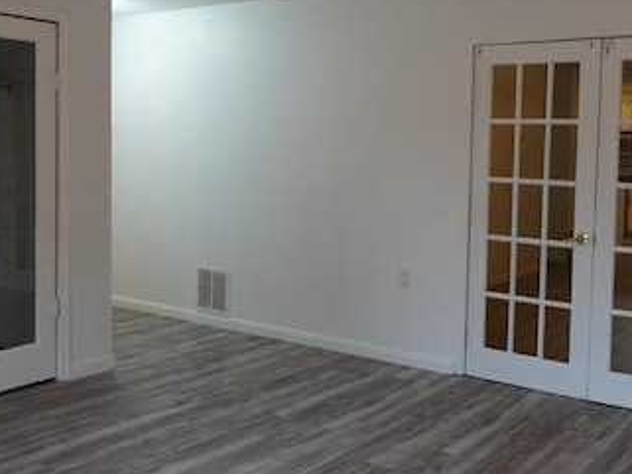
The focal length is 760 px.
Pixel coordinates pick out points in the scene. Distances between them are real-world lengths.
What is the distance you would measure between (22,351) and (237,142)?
7.37 ft

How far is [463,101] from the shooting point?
4.85m

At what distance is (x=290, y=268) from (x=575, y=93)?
97.4 inches

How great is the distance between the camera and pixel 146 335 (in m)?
6.04

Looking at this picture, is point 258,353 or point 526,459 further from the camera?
point 258,353

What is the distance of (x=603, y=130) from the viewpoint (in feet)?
14.2

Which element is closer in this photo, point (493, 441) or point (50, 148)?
point (493, 441)

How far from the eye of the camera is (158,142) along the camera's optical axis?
21.5ft

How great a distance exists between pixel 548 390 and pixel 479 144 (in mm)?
1587

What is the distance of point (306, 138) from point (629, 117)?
91.5 inches

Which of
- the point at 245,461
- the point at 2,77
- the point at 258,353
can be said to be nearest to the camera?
the point at 245,461

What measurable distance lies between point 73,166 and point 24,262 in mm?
651

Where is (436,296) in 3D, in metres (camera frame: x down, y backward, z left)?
(0.39, -5.10, -0.81)

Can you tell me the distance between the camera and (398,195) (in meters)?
5.22

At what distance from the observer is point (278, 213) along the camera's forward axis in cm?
583

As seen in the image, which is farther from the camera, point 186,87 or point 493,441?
point 186,87

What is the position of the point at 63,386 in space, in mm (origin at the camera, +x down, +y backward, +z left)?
(901, -4790, 1524)

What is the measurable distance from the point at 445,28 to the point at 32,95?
2.60 meters

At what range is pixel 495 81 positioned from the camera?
476cm

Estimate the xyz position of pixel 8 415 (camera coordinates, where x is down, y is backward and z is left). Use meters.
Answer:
(0.96, -4.28, 1.65)

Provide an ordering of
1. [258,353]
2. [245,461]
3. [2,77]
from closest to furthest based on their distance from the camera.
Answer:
[245,461] < [2,77] < [258,353]

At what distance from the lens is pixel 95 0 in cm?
481

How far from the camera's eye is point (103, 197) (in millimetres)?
5003
